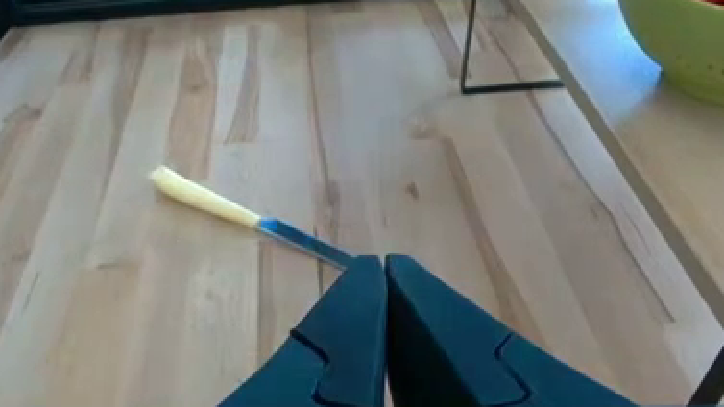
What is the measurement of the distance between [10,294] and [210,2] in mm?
459

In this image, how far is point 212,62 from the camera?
26.58 inches

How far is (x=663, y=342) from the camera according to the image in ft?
1.348

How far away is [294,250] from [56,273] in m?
0.177

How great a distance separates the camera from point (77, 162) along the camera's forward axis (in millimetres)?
549

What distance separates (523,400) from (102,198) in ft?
1.670

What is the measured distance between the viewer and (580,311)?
1.407 feet

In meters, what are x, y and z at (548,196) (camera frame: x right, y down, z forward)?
(0.150, -0.006, 0.513)

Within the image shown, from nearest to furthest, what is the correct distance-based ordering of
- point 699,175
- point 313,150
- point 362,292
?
point 362,292 → point 699,175 → point 313,150

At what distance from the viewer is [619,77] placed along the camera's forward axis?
37.5cm

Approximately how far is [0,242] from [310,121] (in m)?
0.283

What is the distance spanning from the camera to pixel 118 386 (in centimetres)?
38.6

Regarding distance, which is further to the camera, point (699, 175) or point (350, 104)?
point (350, 104)

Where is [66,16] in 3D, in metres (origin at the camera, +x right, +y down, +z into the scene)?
(-0.366, -0.232, 0.747)

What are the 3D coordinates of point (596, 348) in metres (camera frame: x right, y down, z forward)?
(0.149, 0.092, 0.407)

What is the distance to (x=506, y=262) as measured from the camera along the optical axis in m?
0.461

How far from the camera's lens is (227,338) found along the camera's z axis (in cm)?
41.3

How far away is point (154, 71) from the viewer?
2.175 ft

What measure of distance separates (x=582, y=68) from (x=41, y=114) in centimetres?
50.7

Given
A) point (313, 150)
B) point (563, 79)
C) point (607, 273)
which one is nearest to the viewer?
point (563, 79)

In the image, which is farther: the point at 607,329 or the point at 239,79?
the point at 239,79

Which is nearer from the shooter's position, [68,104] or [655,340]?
[655,340]

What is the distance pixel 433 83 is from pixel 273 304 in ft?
1.023
